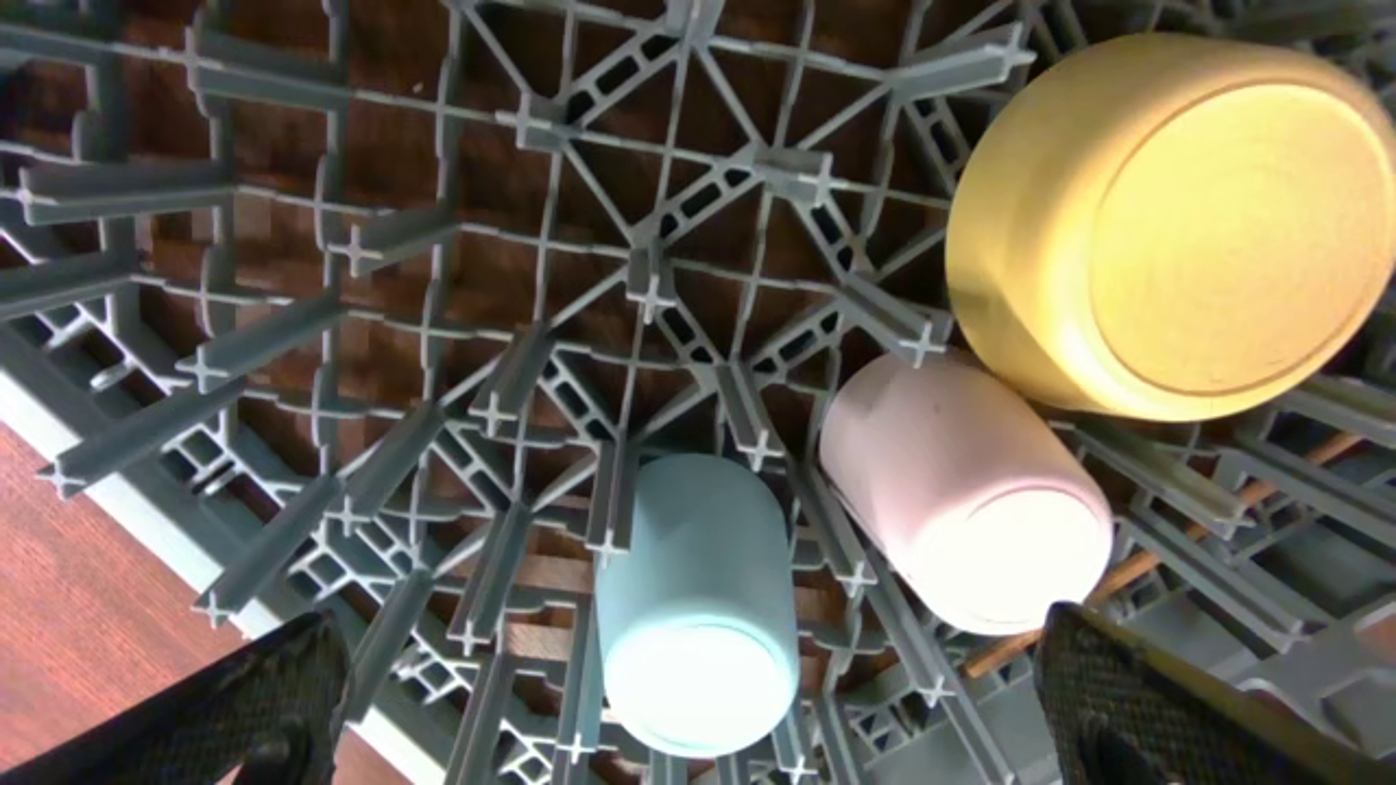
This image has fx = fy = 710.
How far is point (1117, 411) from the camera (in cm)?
20.3
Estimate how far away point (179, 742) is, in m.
0.065
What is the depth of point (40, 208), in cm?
18.1
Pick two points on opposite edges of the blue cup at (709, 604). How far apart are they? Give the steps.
Physical size ≈ 6.1 cm
Opposite edges: (598, 612), (794, 598)
Size in pixels = √((794 − 598)² + (612 − 598)²) = 196 px
